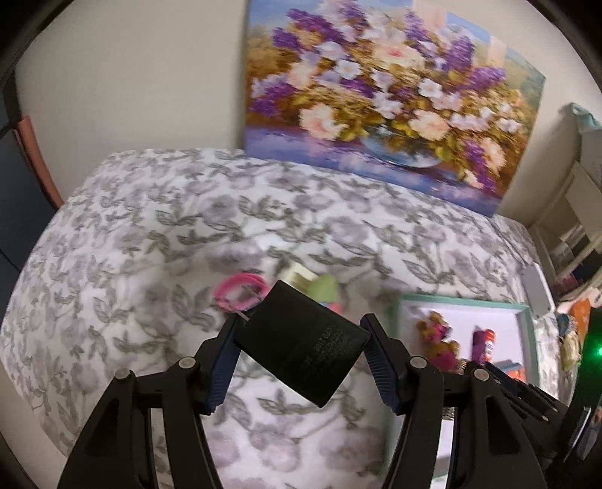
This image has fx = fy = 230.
[request] How distant is the spot at 492,270 from the spot at 386,238?
(A) 428 mm
(B) 237 mm
[reply] (B)
[request] How distant is the spot at 462,348 from the spot at 479,302?
(A) 158 mm
(B) 72 mm
[reply] (B)
[request] How distant is the spot at 122,233 from the spot at 350,71?
(A) 489 mm
(B) 1701 mm
(C) 3172 mm
(D) 913 mm
[reply] (A)
[request] Estimate the camera's range to the spot at 122,233.
(A) 322 mm
(B) 220 mm
[reply] (A)
[request] Need to know the nearer one: the spot at 462,348 or the spot at 386,238.
(A) the spot at 462,348
(B) the spot at 386,238
[reply] (A)
